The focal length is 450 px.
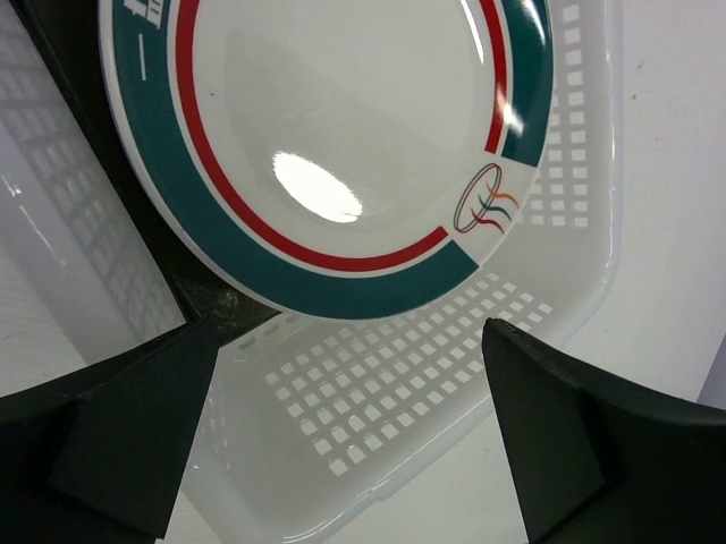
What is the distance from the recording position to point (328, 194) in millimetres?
198

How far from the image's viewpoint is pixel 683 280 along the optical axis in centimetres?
55.5

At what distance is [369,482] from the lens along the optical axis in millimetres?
199

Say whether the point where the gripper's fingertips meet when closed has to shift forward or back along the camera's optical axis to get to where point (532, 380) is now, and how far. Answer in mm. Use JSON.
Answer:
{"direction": "back", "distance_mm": 43}

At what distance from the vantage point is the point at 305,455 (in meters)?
0.209

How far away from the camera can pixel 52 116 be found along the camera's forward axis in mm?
144

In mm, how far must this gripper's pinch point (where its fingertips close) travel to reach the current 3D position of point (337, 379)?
104

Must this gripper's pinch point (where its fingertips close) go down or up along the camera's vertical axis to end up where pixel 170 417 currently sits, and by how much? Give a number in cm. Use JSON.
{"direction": "down", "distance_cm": 2.0}

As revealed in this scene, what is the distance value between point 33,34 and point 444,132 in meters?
0.166

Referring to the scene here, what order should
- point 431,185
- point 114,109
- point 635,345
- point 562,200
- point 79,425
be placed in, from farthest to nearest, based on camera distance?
point 635,345
point 562,200
point 431,185
point 114,109
point 79,425

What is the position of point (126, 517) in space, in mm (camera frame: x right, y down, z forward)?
(-52, 52, 94)

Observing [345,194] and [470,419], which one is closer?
[345,194]

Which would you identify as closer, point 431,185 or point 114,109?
point 114,109

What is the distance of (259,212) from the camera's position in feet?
0.591

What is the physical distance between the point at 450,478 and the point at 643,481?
36.7cm

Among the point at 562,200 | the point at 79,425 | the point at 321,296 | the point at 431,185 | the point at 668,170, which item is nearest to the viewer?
the point at 79,425

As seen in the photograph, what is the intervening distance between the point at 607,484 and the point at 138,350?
105 mm

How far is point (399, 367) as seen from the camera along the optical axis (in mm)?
246

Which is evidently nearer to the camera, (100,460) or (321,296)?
(100,460)

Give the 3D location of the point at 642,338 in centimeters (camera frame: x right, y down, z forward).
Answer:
(33.6, 7.3, 53.2)

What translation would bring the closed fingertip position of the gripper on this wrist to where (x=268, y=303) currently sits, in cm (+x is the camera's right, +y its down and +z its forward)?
(-3.5, -0.6, 3.5)

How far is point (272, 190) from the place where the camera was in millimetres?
185

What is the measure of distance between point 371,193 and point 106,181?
4.34 inches

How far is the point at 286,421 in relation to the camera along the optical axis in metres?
0.226

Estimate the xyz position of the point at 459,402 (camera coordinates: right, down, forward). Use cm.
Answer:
(4.8, 6.4, 22.5)

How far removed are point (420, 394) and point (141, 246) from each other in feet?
0.492

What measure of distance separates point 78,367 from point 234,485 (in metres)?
0.107
